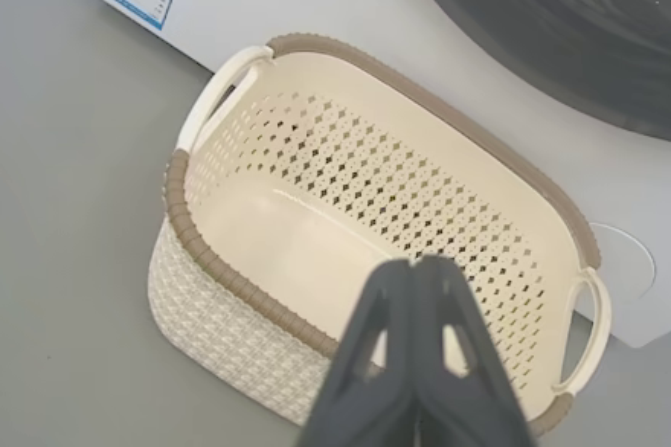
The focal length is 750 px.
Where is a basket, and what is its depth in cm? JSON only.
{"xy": [331, 177], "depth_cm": 56.8}
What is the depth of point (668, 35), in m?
0.422
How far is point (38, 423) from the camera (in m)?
0.395
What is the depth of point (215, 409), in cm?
44.8
